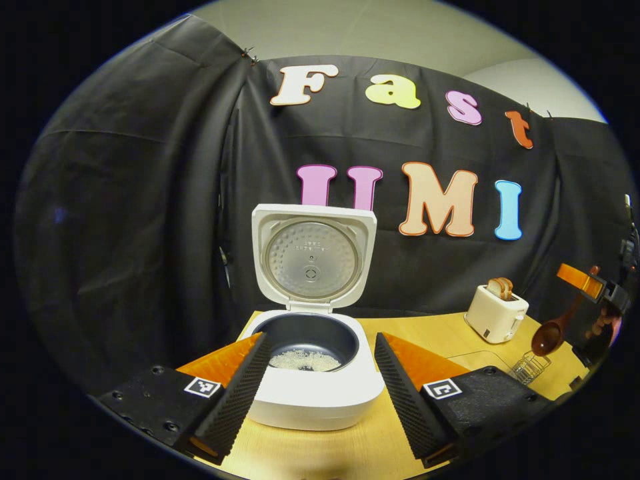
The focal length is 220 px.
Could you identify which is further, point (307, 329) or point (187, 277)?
point (187, 277)

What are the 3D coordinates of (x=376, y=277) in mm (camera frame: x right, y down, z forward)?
(229, 171, 831)

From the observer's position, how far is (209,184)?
649mm

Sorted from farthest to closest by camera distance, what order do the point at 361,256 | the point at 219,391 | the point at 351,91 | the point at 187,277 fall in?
the point at 351,91, the point at 187,277, the point at 361,256, the point at 219,391

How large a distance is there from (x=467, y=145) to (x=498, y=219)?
1.300ft

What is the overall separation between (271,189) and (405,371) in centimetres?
78.8

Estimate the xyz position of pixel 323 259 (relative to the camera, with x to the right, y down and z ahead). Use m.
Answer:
(0.007, 0.044, 0.418)

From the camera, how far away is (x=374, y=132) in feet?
2.337

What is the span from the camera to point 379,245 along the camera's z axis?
804 millimetres

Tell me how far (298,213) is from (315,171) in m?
0.477

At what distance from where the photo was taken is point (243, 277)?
2.512ft

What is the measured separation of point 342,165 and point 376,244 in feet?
1.221

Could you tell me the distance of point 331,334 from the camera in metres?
0.420

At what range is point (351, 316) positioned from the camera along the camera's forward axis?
866 millimetres

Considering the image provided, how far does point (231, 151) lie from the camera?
0.696 metres

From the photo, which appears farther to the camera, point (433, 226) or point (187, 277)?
point (433, 226)

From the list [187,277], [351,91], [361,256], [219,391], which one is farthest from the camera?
[351,91]

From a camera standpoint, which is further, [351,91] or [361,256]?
[351,91]

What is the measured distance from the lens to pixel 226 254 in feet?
2.475

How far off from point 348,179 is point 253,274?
1.776 ft

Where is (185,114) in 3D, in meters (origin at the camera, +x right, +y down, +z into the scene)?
(-0.438, -0.465, 0.466)

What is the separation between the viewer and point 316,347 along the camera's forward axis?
43.7 cm

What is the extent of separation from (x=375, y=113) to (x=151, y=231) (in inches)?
36.19
